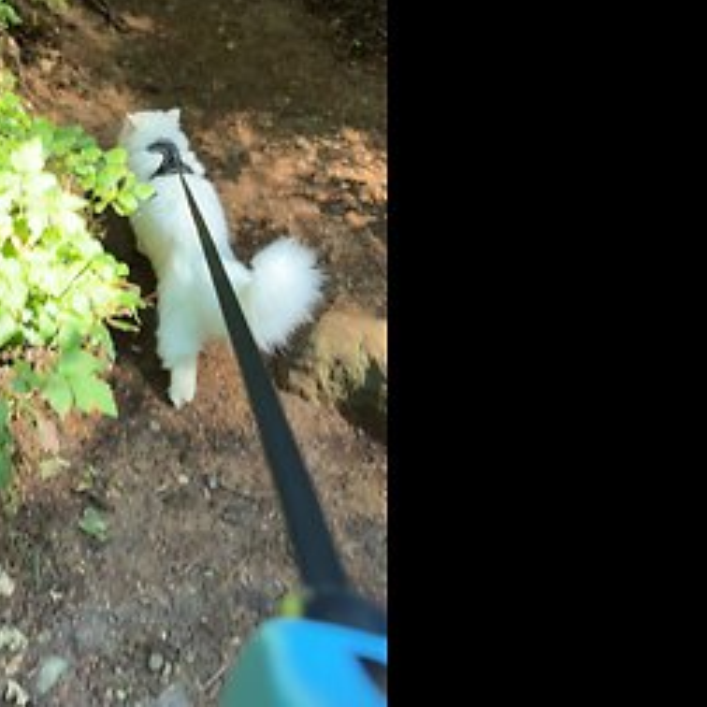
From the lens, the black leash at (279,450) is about 2.93 m away.
